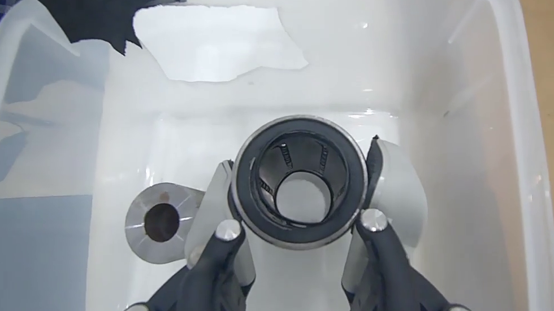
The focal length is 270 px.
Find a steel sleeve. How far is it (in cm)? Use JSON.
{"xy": [158, 224], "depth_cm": 12.9}
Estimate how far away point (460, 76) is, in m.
0.104
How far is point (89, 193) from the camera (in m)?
0.181
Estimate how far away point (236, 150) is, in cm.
18.1
